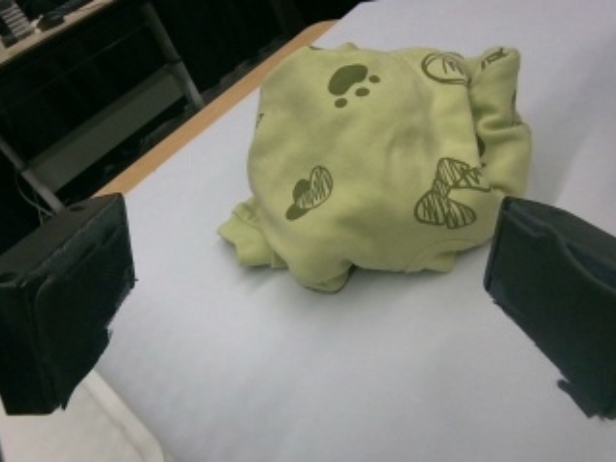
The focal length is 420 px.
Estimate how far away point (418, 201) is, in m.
0.199
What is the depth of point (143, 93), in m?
1.787
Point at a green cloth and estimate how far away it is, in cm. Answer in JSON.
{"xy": [391, 153], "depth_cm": 20.6}
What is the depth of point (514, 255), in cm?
8.5
